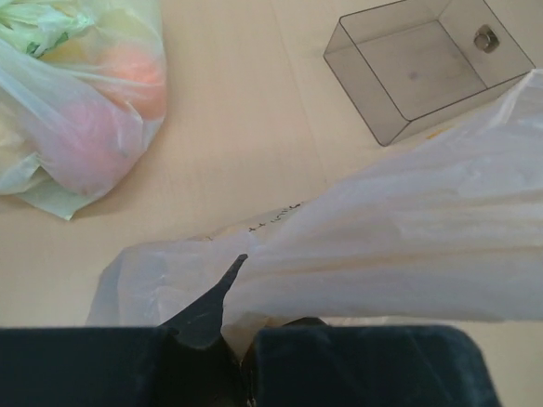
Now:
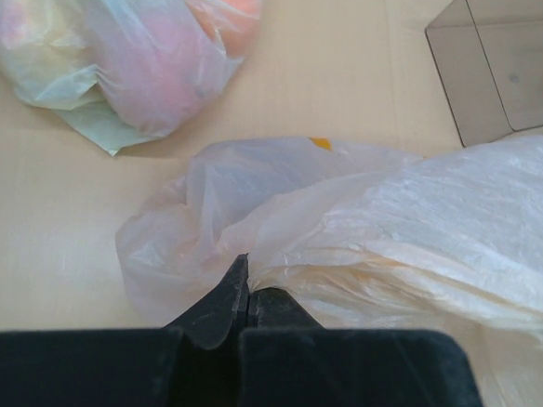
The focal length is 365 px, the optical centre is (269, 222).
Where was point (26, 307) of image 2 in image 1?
hidden
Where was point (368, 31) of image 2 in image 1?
[273, 68]
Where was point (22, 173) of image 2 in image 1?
out of view
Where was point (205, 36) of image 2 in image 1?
[119, 110]
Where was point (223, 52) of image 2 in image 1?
[139, 118]
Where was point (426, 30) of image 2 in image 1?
[324, 55]
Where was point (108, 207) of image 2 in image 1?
[72, 263]
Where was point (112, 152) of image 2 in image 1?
[68, 217]
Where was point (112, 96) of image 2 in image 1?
[52, 173]
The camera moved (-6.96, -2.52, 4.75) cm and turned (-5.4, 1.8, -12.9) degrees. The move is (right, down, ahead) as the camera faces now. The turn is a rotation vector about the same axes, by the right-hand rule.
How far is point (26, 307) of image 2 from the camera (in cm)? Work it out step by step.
Match in image 1: hidden, so can't triangulate
Estimated depth: about 26.3 cm
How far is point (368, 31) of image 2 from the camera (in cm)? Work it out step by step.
Match in image 1: (273, 68)
Lens distortion: small
Without the rotation = (273, 68) rotated by (5.4, -1.8, 12.9) degrees = (301, 30)
Parallax in x = 301 - 368 = -67 px
Pixels from centre = 301 - 269 = 32 px
Depth = (focal length * move right - pixels from centre * move ahead) / parallax = (365 * (-6.96) - 32 * 4.75) / (-67) = (-2540.4 - 152) / (-67) = -2692.4 / (-67) = 40.2 cm
